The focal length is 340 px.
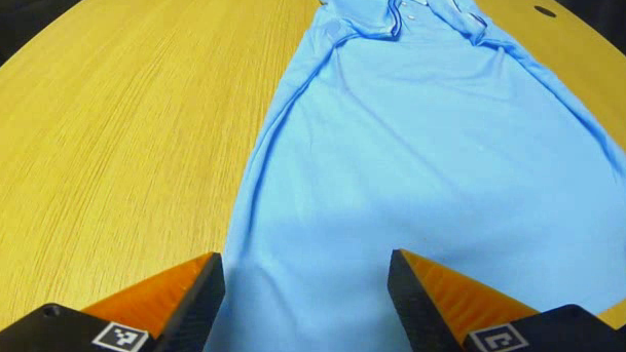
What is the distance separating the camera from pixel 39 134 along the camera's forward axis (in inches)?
9.17

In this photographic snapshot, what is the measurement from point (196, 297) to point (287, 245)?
0.276ft

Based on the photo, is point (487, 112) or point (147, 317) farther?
point (487, 112)

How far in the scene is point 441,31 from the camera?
35.4 centimetres

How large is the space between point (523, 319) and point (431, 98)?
240mm

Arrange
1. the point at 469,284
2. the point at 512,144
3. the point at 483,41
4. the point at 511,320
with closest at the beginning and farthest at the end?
the point at 511,320, the point at 469,284, the point at 512,144, the point at 483,41

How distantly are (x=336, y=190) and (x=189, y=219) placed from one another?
9.8cm

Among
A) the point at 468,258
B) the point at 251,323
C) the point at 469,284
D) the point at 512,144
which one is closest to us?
the point at 469,284

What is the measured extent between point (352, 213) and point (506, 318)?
0.129 m

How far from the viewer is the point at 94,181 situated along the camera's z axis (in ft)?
0.691

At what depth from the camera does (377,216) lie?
20.7 cm

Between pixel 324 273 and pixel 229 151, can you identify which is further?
pixel 229 151

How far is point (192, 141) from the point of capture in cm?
24.0

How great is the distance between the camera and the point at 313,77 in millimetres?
280

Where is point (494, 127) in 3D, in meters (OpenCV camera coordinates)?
(0.159, -0.042, 0.253)

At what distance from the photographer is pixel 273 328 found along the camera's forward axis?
0.534 feet

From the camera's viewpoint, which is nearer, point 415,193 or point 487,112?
point 415,193

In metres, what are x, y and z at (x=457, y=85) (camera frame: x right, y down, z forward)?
(0.142, -0.095, 0.286)

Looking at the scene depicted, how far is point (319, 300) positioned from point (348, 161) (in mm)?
110

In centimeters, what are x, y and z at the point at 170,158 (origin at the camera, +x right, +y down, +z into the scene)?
(-10.6, -1.2, 22.8)

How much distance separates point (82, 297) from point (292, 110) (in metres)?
0.225

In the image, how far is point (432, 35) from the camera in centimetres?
34.6

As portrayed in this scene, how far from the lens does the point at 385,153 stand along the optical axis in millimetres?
236
